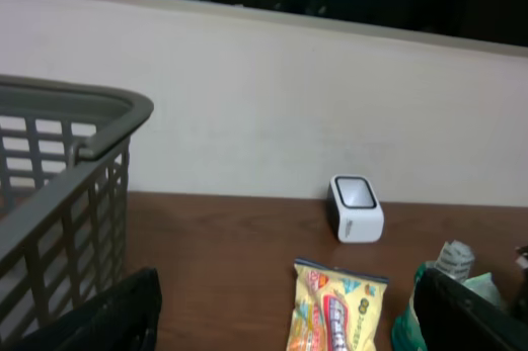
The Euclidean distance from the gripper fingertips to the basket near column 21, row 280 is 0.152 m.
